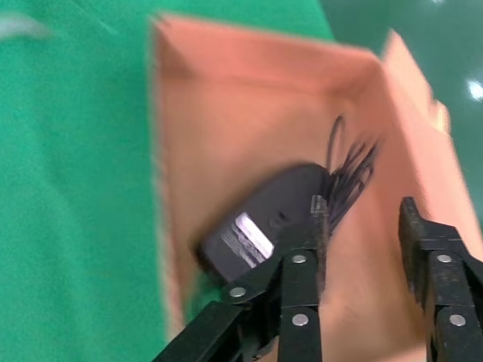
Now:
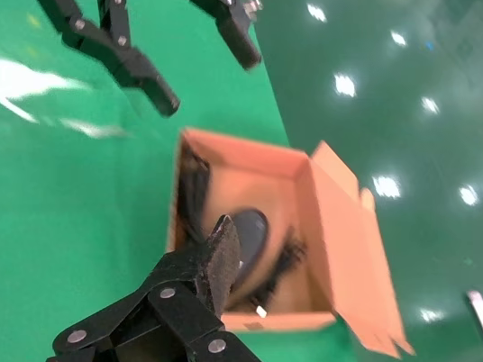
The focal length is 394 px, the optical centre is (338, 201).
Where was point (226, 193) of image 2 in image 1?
[245, 131]
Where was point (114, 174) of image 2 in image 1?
[37, 115]
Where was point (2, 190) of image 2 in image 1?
out of view
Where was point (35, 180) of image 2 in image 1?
out of view
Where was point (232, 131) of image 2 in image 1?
[240, 19]
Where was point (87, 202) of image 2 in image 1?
out of view
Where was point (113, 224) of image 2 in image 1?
[49, 218]
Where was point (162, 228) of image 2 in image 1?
[146, 211]
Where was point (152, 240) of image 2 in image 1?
[131, 238]
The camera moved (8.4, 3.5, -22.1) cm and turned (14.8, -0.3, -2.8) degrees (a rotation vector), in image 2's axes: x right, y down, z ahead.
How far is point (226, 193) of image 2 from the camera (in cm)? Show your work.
Match in image 1: (245, 131)
Lens distortion: small
Corrected for the turn = (245, 131) rotated by (-14.8, 0.3, 2.8) degrees = (249, 229)
Shift in y = 229 - 193 = 36 px
Pixels from centre = 229 - 201 = 28 px
Depth = (focal length × move down - pixels from centre × move ahead) / shift = (394 × 3.5 - 28 × (-22.1)) / 36 = (1379 - (-618.8)) / 36 = 1997.8 / 36 = 55.5 cm
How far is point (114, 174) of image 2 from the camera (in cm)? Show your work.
Match in image 1: (37, 115)
Lens distortion: small
Corrected for the turn = (37, 115) rotated by (-14.8, 0.3, 2.8) degrees = (50, 204)
Shift in x = 50 - 114 = -64 px
Pixels from centre = 50 - 338 = -288 px
Depth = (focal length × move right - pixels from centre × move ahead) / shift = (394 × 8.4 - (-288) × (-22.1)) / (-64) = (3309.6 - 6364.8) / (-64) = -3055.2 / (-64) = 47.7 cm
